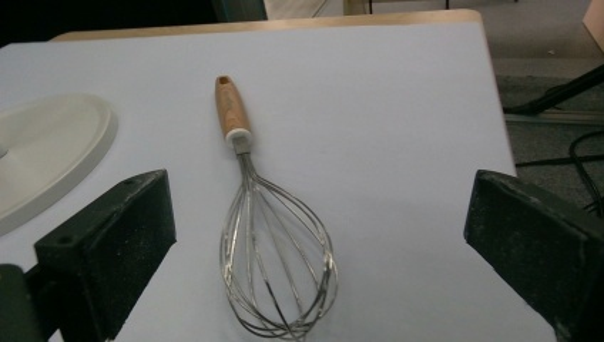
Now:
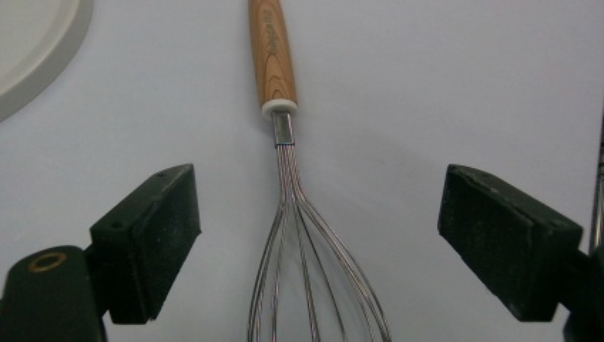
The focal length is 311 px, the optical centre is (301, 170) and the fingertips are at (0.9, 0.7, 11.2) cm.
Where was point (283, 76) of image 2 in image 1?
[237, 117]
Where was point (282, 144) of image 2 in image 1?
[241, 154]
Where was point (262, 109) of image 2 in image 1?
[226, 141]
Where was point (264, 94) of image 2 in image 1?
[225, 131]
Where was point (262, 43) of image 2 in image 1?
[223, 106]
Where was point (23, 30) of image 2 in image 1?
[73, 146]
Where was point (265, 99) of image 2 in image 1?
[226, 133]
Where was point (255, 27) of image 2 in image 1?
[219, 102]
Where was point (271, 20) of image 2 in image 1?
[228, 95]
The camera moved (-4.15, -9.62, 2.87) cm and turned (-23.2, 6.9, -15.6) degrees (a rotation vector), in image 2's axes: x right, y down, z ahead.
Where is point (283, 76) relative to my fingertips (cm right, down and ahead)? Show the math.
In image 1: (237, 117)
Lens distortion: small
With the camera's turn undone = (237, 117) rotated by (23.2, -6.9, 15.6) degrees = (221, -60)
Parallax in y = -60 - 76 = -136 px
Pixels from centre = -60 - 170 = -230 px
Depth = (focal length * move down - pixels from centre * move ahead) / parallax = (311 * (-9.62) - (-230) * 2.87) / (-136) = (-2991.82 - (-660.1)) / (-136) = -2331.72 / (-136) = 17.1 cm
Right of the camera = (x - centre x) * depth / focal length = (283 - 301) * 17.1 / 311 = -1.0 cm
Down from the camera = (y - centre y) * depth / focal length = (76 - 170) * 17.1 / 311 = -5.2 cm
From the fingertips = (right, down, depth) - fingertips = (-1.0, -5.2, 17.1) - (0.9, 0.7, 11.2) = (-1.9, -5.9, 5.9) cm
Between the fingers? no
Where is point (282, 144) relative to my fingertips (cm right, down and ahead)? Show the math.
In image 1: (241, 154)
Lens distortion: small
With the camera's turn undone = (241, 154) rotated by (23.2, -6.9, 15.6) degrees = (217, -9)
Parallax in y = -9 - 144 = -153 px
Pixels from centre = -9 - 170 = -179 px
Depth = (focal length * move down - pixels from centre * move ahead) / parallax = (311 * (-9.62) - (-179) * 2.87) / (-153) = (-2991.82 - (-513.73)) / (-153) = -2478.09 / (-153) = 16.2 cm
Right of the camera = (x - centre x) * depth / focal length = (282 - 301) * 16.2 / 311 = -1.0 cm
Down from the camera = (y - centre y) * depth / focal length = (144 - 170) * 16.2 / 311 = -1.4 cm
From the fingertips = (right, down, depth) - fingertips = (-1.0, -1.4, 16.2) - (0.9, 0.7, 11.2) = (-1.9, -2.1, 5.0) cm
Between the fingers? no
